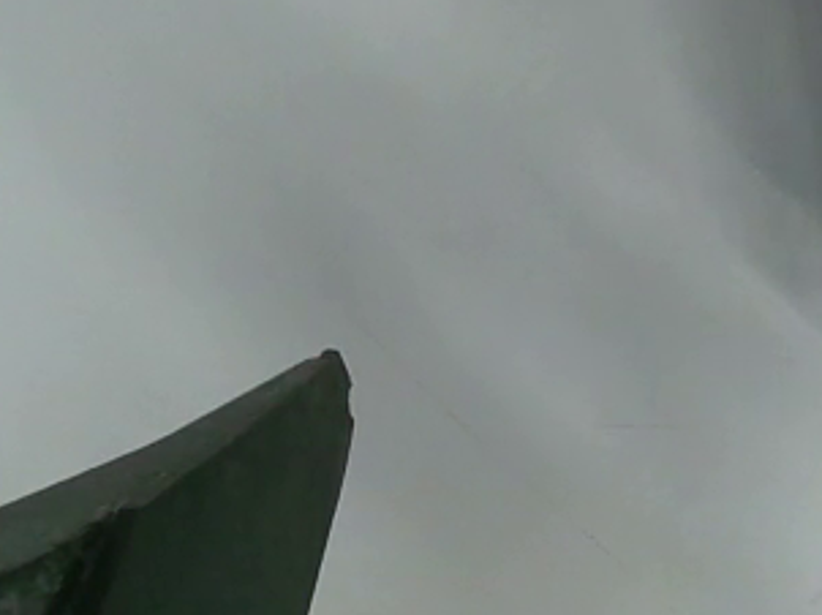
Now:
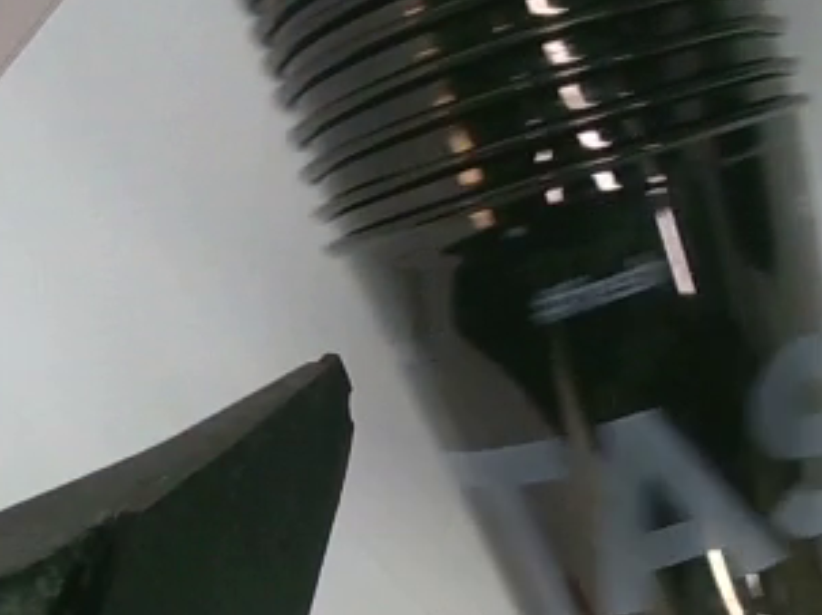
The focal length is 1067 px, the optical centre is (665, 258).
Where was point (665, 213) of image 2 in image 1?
moved
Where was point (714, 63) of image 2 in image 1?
moved
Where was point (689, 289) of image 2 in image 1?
moved
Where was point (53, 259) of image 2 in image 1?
[19, 44]
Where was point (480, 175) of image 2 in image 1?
moved
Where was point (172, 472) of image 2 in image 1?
on the gripper
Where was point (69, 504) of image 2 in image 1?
on the gripper
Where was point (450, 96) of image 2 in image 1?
moved
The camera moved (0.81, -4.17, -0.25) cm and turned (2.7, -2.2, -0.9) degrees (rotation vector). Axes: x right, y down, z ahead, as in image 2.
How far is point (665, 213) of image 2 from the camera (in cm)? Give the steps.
Same point in image 1: it moved, so can't triangulate
Estimated depth ≈ 15.0 cm
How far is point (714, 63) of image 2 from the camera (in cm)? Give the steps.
Same point in image 1: it moved, so can't triangulate
Estimated depth ≈ 15.3 cm
